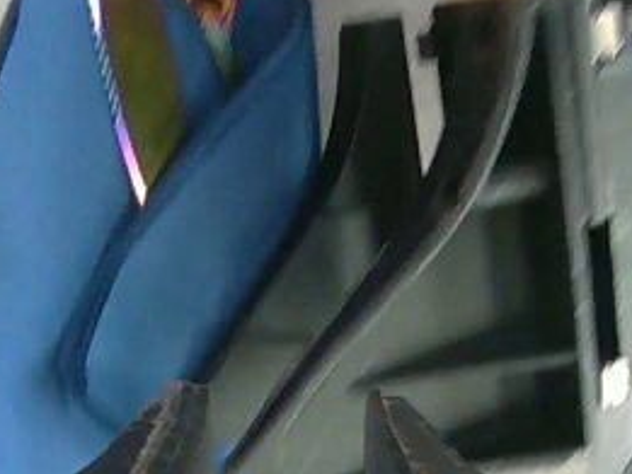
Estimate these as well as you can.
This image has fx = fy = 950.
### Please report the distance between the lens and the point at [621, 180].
Its depth is about 204 mm.

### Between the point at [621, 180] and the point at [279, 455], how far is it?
Estimated: 93 mm.

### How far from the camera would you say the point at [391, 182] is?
About 247 mm.

